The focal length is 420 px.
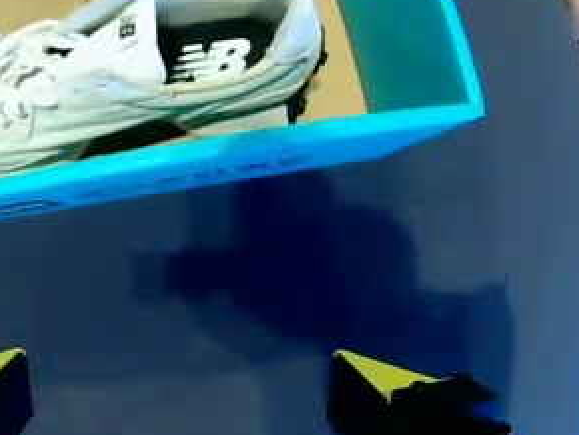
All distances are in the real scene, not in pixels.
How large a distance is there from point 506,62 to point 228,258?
32.5 centimetres

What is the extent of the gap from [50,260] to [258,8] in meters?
0.239

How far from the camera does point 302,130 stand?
0.590 ft

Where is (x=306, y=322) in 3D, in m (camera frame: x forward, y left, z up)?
(0.321, -0.015, -0.081)

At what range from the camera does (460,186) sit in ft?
1.134

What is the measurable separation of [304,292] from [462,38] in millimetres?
210

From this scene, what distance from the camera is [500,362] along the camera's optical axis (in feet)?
1.174

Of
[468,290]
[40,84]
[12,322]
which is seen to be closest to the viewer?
[40,84]

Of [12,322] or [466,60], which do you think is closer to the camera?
[466,60]

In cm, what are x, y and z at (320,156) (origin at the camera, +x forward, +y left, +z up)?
(24.9, -1.9, 3.6)

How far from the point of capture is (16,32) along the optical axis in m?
0.192

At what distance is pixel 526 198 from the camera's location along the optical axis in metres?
0.361

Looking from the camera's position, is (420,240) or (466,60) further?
(420,240)

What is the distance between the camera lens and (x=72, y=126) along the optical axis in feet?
0.691

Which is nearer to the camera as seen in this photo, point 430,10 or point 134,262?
point 430,10

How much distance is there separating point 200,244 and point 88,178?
14.8 centimetres

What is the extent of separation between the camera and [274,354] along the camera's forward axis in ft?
1.040

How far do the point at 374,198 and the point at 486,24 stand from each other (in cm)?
22.0

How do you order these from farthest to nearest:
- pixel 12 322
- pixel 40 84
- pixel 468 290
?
pixel 468 290, pixel 12 322, pixel 40 84

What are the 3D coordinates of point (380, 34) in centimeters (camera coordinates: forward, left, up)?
(27.5, -7.0, 12.6)

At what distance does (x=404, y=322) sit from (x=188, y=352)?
177 millimetres

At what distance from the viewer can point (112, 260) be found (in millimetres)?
294

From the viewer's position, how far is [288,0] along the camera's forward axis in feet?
0.661
